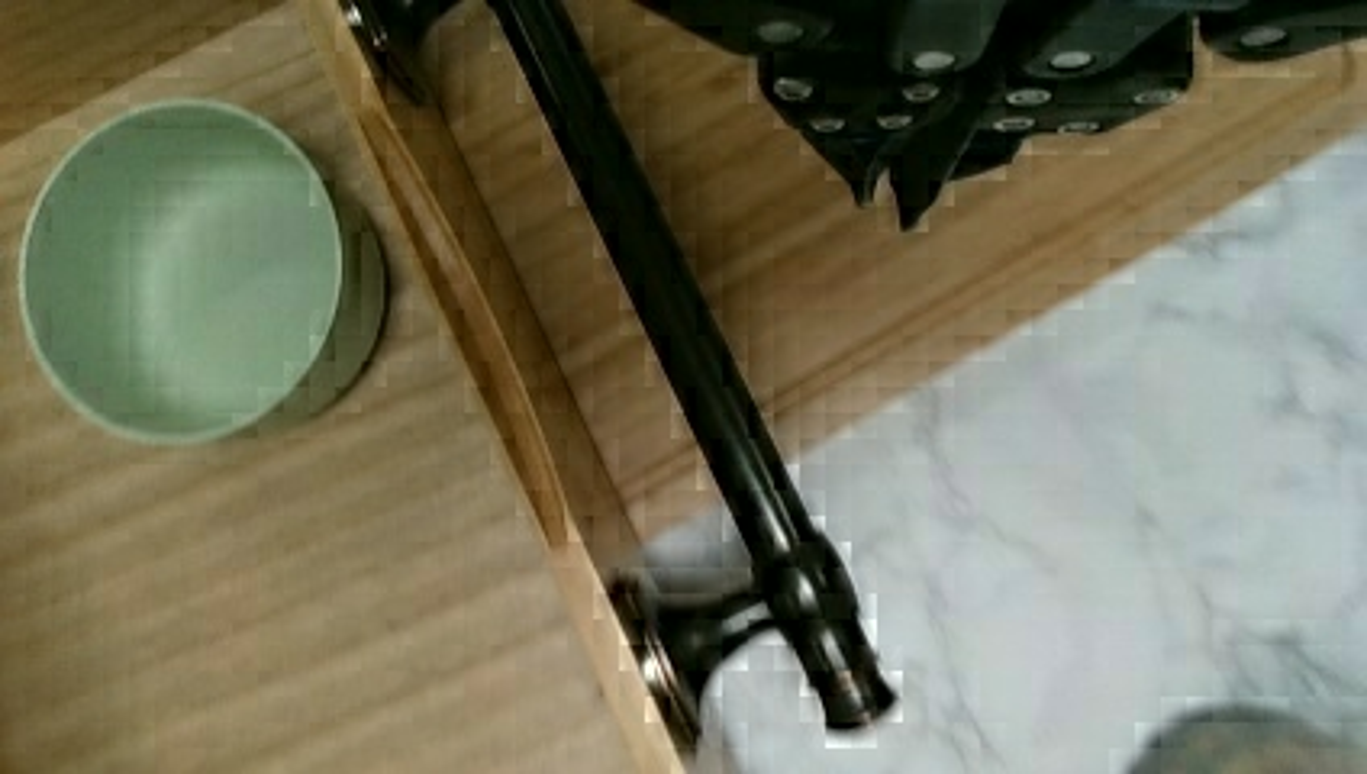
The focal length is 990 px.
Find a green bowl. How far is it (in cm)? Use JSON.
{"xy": [201, 278], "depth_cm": 37.1}
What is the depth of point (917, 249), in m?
0.381
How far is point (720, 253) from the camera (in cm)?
38.4
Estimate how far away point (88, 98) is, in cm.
37.6
